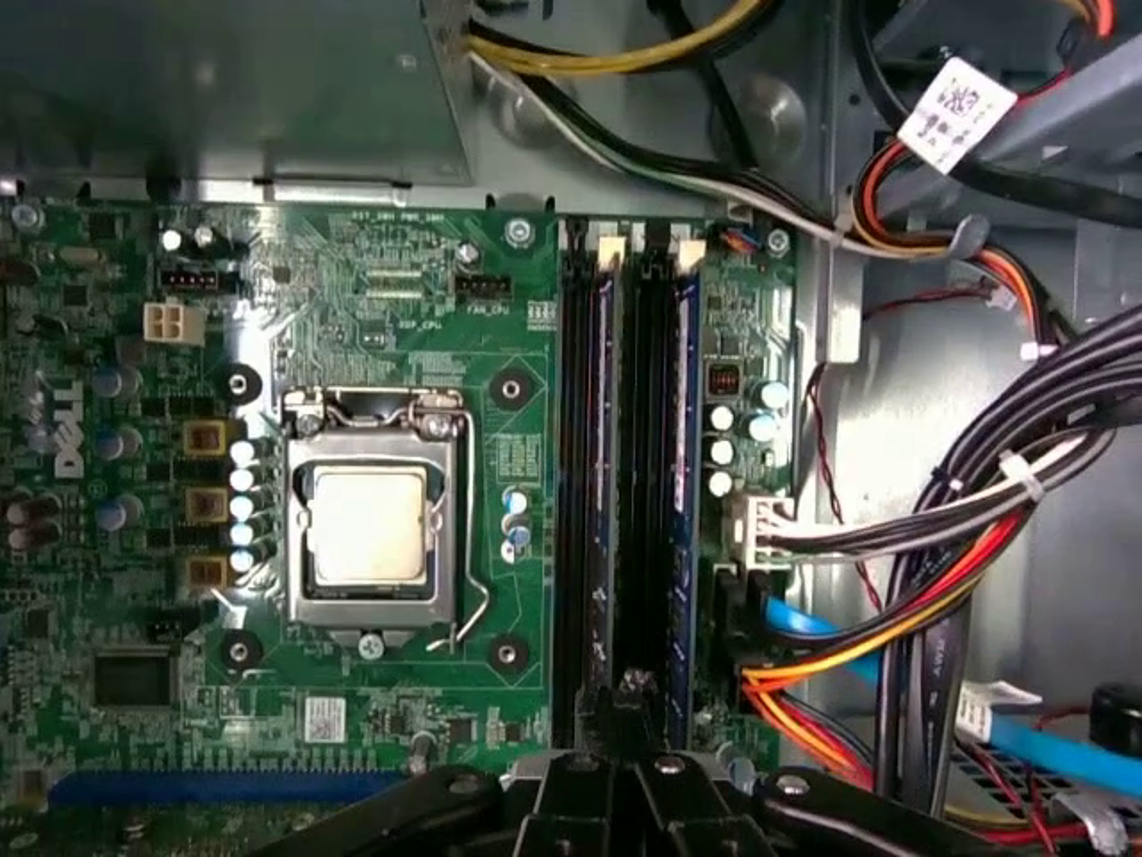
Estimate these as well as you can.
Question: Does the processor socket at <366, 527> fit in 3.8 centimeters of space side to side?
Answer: no

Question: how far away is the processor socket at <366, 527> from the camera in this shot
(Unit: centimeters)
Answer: Its depth is about 19.3 centimeters.

